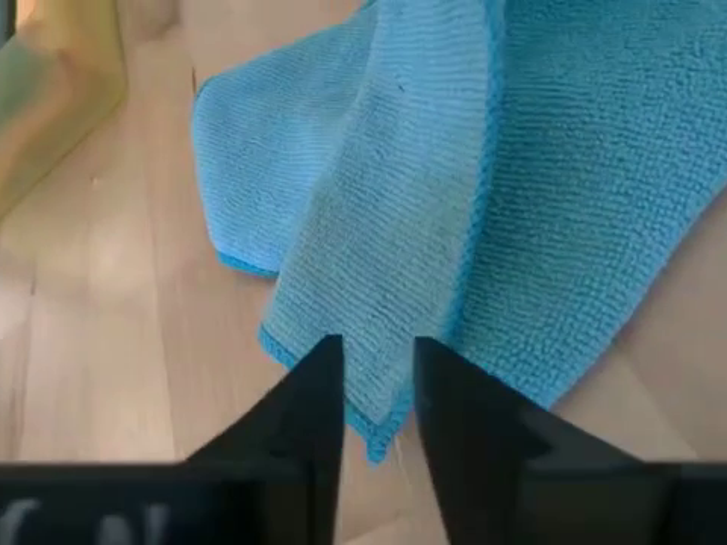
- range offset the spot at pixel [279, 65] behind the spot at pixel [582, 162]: 7.4 cm.
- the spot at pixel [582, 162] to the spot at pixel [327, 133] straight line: 8.4 cm.
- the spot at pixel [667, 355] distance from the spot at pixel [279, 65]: 17.3 cm.
